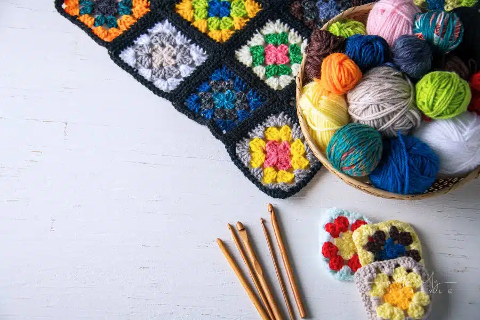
The real width of the teal speckled yarn ball at (355, 149) is roughly 6.3 centimeters.
The straight-line distance between the bright blue yarn ball at (406, 166) and the yarn ball at (384, 102) is 7.7 centimeters.
At full length, the yellow yarn ball at (323, 112) measures close to 8.1 centimeters.
